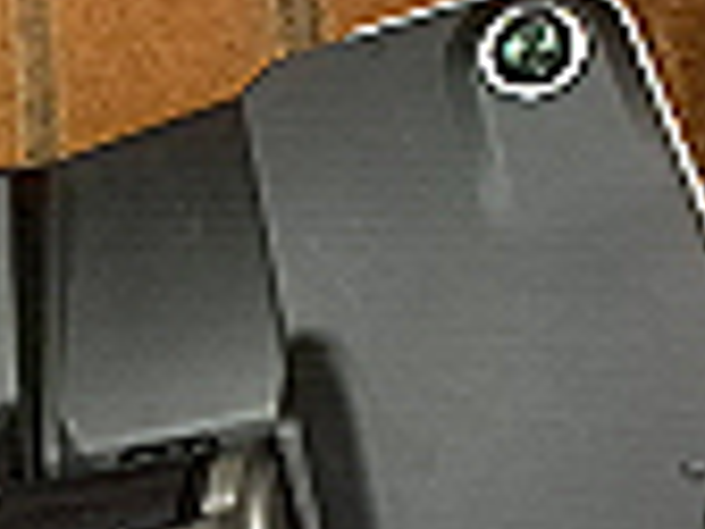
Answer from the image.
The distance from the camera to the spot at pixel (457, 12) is 45.7 centimeters.
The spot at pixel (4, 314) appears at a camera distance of 49.2 centimeters.
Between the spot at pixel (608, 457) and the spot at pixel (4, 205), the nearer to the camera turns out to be the spot at pixel (608, 457).
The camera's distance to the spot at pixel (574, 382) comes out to 40.3 centimeters.
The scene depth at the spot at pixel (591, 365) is 40.3 centimeters.
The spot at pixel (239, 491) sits 34.2 centimeters from the camera.
